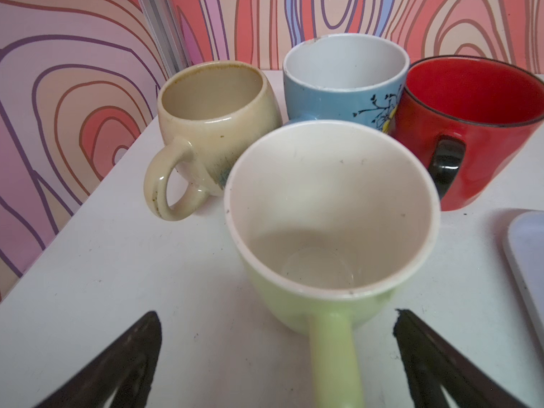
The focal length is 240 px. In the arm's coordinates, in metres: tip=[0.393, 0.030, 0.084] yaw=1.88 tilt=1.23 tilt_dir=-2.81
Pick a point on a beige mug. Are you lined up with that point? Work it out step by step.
Beige mug: at (200, 123)
Spot straight below the gripper: (276, 328)
Offset right in the picture ≈ -0.048 m
Offset up in the picture ≈ 0.109 m
Picture right, in the arm's axes = (cos(yaw), sin(yaw)) = (cos(1.88), sin(1.88)) = (-0.304, 0.953)
Picture up, in the arm's axes = (-sin(yaw), cos(yaw)) = (-0.953, -0.304)
Move = offset right × picture right + offset up × picture up = -0.048 × (-0.304, 0.953) + 0.109 × (-0.953, -0.304) = (-0.089, -0.079) m
Goal = tip + move = (0.393, 0.030) + (-0.089, -0.079) = (0.304, -0.049) m
Distance to move = √((-0.089)² + (-0.079)²) = 0.119 m
Lined up (within 0.02 m)? 0.119 ≥ 0.02, so no
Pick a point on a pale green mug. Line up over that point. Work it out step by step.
Pale green mug: at (293, 181)
Spot straight below the gripper: (276, 328)
Offset right in the picture ≈ 0.010 m
Offset up in the picture ≈ 0.067 m
Picture right, in the arm's axes = (cos(yaw), sin(yaw)) = (cos(1.88), sin(1.88)) = (-0.304, 0.953)
Picture up, in the arm's axes = (-sin(yaw), cos(yaw)) = (-0.953, -0.304)
Move = offset right × picture right + offset up × picture up = 0.010 × (-0.304, 0.953) + 0.067 × (-0.953, -0.304) = (-0.067, -0.011) m
Goal = tip + move = (0.393, 0.030) + (-0.067, -0.011) = (0.326, 0.019) m
Distance to move = √((-0.067)² + (-0.011)²) = 0.068 m
Lined up to begin with (within 0.02 m)? 0.068 ≥ 0.02, so no
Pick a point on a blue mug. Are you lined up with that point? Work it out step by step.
Blue mug: at (344, 71)
Spot straight below the gripper: (276, 328)
Offset right in the picture ≈ 0.056 m
Offset up in the picture ≈ 0.170 m
Picture right, in the arm's axes = (cos(yaw), sin(yaw)) = (cos(1.88), sin(1.88)) = (-0.304, 0.953)
Picture up, in the arm's axes = (-sin(yaw), cos(yaw)) = (-0.953, -0.304)
Move = offset right × picture right + offset up × picture up = 0.056 × (-0.304, 0.953) + 0.170 × (-0.953, -0.304) = (-0.179, 0.002) m
Goal = tip + move = (0.393, 0.030) + (-0.179, 0.002) = (0.214, 0.032) m
Distance to move = √((-0.179)² + 0.002²) = 0.179 m
Lined up (within 0.02 m)? 0.179 ≥ 0.02, so no
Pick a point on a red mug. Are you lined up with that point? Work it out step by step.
Red mug: at (475, 105)
Spot straight below the gripper: (276, 328)
Offset right in the picture ≈ 0.164 m
Offset up in the picture ≈ 0.152 m
Picture right, in the arm's axes = (cos(yaw), sin(yaw)) = (cos(1.88), sin(1.88)) = (-0.304, 0.953)
Picture up, in the arm's axes = (-sin(yaw), cos(yaw)) = (-0.953, -0.304)
Move = offset right × picture right + offset up × picture up = 0.164 × (-0.304, 0.953) + 0.152 × (-0.953, -0.304) = (-0.195, 0.110) m
Goal = tip + move = (0.393, 0.030) + (-0.195, 0.110) = (0.198, 0.140) m
Distance to move = √((-0.195)² + 0.110²) = 0.224 m
Lined up (within 0.02 m)? 0.224 ≥ 0.02, so no
